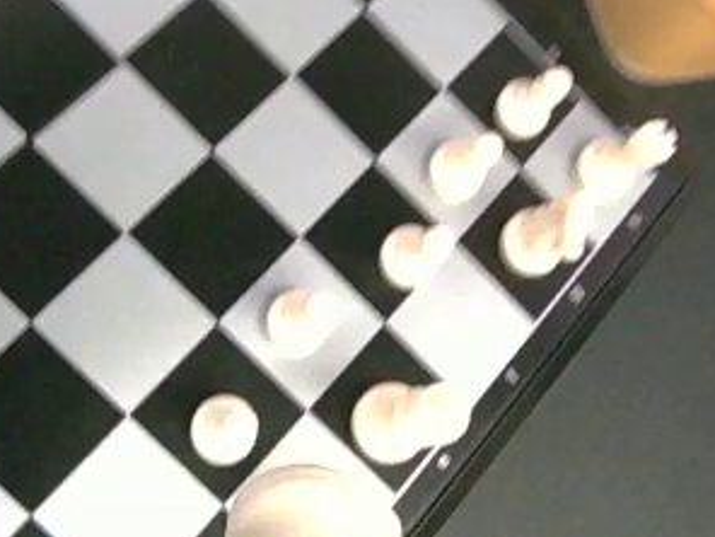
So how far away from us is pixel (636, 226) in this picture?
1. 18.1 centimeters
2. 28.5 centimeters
2. 28.5 centimeters
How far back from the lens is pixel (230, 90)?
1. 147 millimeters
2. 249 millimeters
2. 249 millimeters
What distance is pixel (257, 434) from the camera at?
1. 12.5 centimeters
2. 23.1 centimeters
2. 23.1 centimeters
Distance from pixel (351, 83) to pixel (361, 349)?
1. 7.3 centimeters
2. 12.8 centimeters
1. 7.3 centimeters
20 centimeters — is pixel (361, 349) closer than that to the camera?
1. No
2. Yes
1. No
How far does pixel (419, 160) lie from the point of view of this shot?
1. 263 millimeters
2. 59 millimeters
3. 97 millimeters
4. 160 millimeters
1. 263 millimeters
